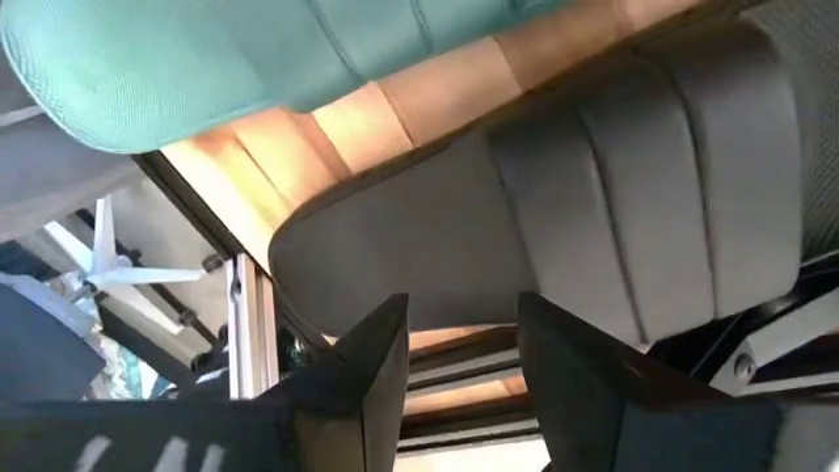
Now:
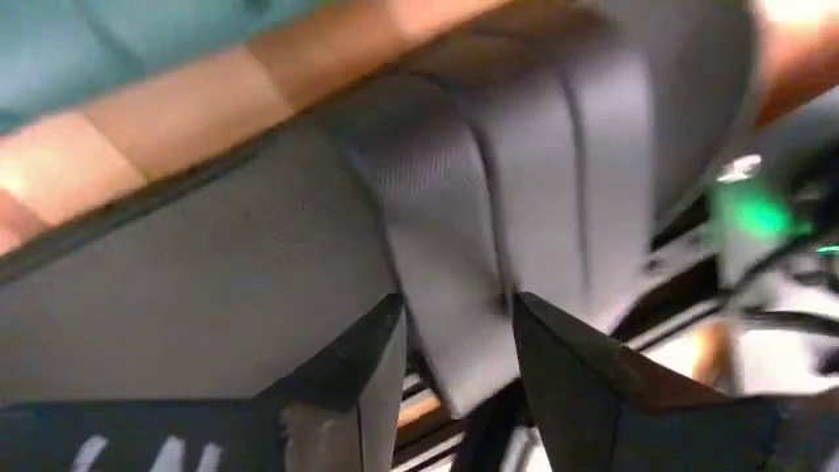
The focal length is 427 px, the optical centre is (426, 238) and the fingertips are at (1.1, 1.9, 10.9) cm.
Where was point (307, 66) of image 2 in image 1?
[539, 51]
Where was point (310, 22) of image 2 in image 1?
[553, 16]
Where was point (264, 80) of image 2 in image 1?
[501, 63]
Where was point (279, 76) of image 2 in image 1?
[514, 60]
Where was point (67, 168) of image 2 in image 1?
[366, 128]
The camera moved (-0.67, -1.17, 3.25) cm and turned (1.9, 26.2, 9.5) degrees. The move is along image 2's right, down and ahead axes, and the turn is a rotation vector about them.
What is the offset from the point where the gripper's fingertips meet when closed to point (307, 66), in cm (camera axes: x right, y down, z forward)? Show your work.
Same point in image 1: (539, 51)
Lens distortion: small
With the camera's turn undone = (539, 51) rotated by (-1.9, -26.2, -9.5) degrees = (310, 68)
Shift in x = 310 − 307 = 3 px, too small to triangulate
Estimated depth ≈ 13.9 cm
Right of the camera = (x − centre x) × depth / focal length = (307 − 426) × 13.9 / 427 = -3.9 cm
Down from the camera = (y − centre y) × depth / focal length = (66 − 238) × 13.9 / 427 = -5.6 cm
From the fingertips = (right, down, depth) − fingertips = (-3.9, -5.6, 13.9) − (1.1, 1.9, 10.9) = (-5.0, -7.5, 3.0) cm
Would closing now pinch that exact spot? no
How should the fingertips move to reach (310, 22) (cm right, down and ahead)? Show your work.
Same point in image 1: (553, 16)
Lens distortion: small
With the camera's turn undone = (553, 16) rotated by (-1.9, -26.2, -9.5) degrees = (318, 35)
Shift in y = 35 − 22 = 13 px
Pixels from centre = 35 − 238 = -203 px
Depth = (focal length × move down − pixels from centre × move ahead) / shift = (427 × (-1.17) − (-203) × 3.25) / 13 = (-499.59 − (-659.75)) / 13 = 160.16 / 13 = 12.3 cm
Right of the camera = (x − centre x) × depth / focal length = (310 − 426) × 12.3 / 427 = -3.3 cm
Down from the camera = (y − centre y) × depth / focal length = (22 − 238) × 12.3 / 427 = -6.2 cm
From the fingertips = (right, down, depth) − fingertips = (-3.3, -6.2, 12.3) − (1.1, 1.9, 10.9) = (-4.4, -8.1, 1.4) cm
Would closing now pinch that exact spot? no
